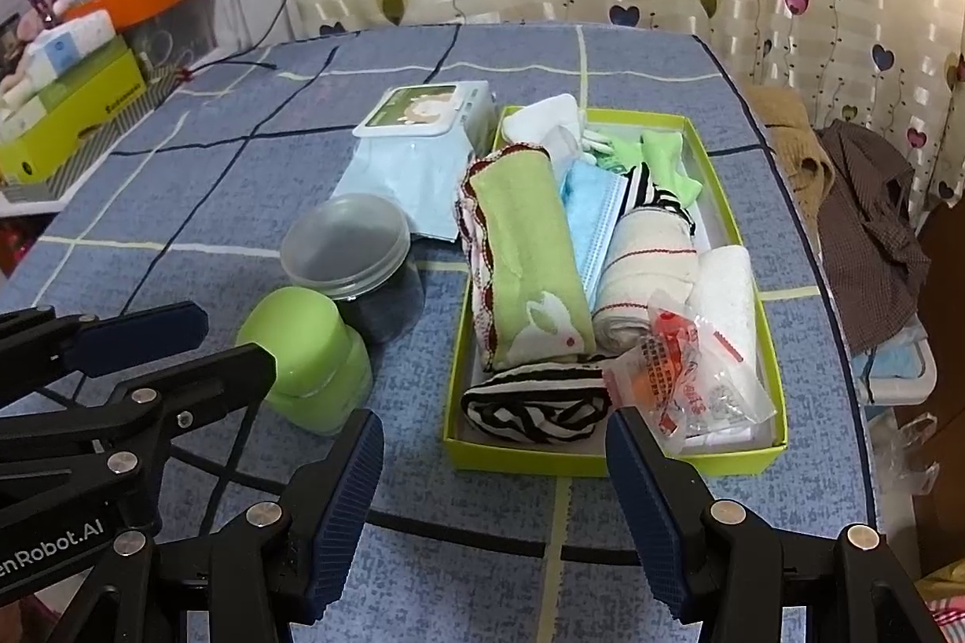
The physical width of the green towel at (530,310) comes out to 4.8 cm.
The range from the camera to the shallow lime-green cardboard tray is 19.9 cm.
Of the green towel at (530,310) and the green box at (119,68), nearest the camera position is the green towel.
